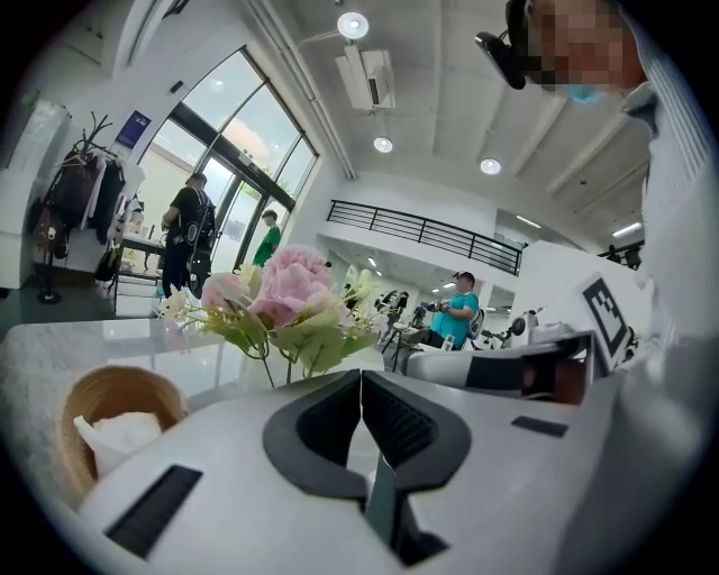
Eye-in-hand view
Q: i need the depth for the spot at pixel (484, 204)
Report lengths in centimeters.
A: 438.0cm
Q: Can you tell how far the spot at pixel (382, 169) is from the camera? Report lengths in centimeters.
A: 523.9cm
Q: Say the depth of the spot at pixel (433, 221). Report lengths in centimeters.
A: 472.2cm
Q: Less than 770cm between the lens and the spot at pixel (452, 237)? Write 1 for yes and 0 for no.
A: 1
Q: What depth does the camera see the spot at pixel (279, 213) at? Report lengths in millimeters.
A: 4113mm
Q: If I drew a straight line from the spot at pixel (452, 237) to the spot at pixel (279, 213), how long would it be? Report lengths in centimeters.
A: 499.2cm
